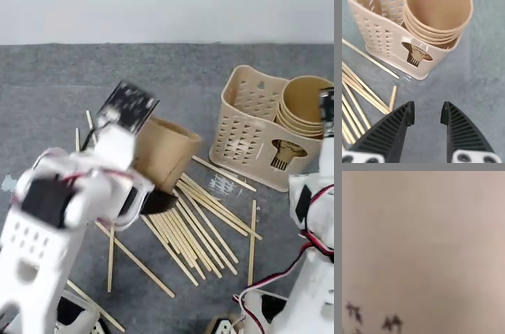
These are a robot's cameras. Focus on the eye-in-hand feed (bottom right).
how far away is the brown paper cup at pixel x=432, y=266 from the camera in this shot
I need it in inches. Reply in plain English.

The estimated depth of the brown paper cup at pixel x=432, y=266 from the camera is 2.5in.

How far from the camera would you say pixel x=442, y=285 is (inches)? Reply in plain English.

From the viewpoint of this photo, pixel x=442, y=285 is 2.6in away.

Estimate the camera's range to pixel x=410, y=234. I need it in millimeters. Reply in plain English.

The distance between the lens and pixel x=410, y=234 is 60mm.

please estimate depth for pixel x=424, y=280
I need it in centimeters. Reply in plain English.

The distance between the lens and pixel x=424, y=280 is 6.6cm.

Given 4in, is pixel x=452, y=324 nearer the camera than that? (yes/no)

yes

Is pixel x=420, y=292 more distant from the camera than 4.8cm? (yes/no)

yes

